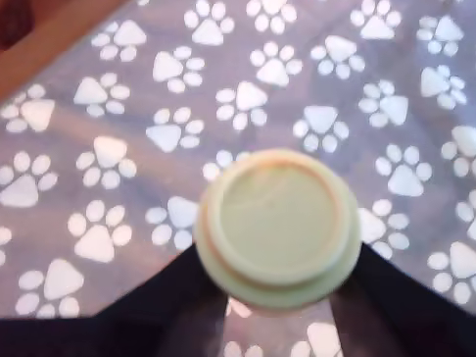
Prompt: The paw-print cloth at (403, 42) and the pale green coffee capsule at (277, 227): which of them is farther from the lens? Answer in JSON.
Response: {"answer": "paw-print cloth"}

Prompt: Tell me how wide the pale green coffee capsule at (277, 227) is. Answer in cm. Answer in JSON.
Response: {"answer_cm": 3.2}

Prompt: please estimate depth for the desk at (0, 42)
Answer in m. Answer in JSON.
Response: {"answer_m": 0.276}

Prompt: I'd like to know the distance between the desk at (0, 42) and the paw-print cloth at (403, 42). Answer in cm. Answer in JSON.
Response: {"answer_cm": 25.6}

